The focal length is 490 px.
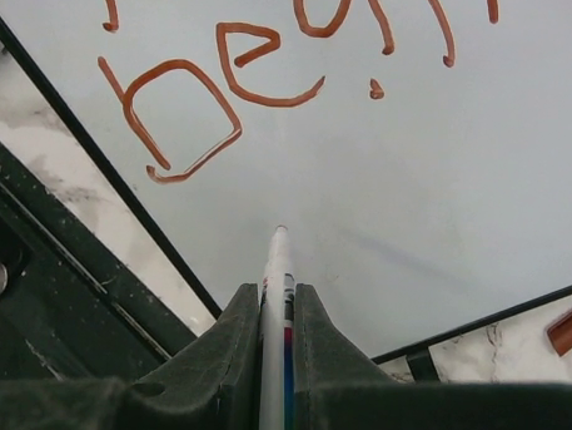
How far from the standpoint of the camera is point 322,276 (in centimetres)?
24.3

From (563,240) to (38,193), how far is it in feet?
1.216

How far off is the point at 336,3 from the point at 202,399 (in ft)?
0.507

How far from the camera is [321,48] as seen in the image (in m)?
0.188

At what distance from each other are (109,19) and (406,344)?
0.211 metres

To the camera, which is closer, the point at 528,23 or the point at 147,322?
the point at 528,23

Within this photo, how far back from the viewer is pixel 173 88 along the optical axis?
194 mm

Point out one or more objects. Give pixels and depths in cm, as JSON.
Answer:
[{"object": "white marker", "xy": [275, 305], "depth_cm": 13.6}, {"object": "board", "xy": [398, 217], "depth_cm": 22.6}]

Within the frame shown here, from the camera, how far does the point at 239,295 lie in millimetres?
138

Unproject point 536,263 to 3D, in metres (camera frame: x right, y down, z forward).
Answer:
(0.125, 0.024, 0.240)

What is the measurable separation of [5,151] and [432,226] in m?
0.360

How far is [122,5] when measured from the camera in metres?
0.180

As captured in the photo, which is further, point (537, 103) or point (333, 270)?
point (333, 270)

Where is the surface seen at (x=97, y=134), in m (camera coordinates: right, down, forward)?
(-0.077, -0.033, 0.203)

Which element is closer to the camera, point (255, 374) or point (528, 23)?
point (255, 374)

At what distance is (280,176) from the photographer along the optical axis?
0.703 feet

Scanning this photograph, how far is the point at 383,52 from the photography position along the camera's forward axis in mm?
189

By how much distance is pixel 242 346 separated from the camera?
9.8 centimetres
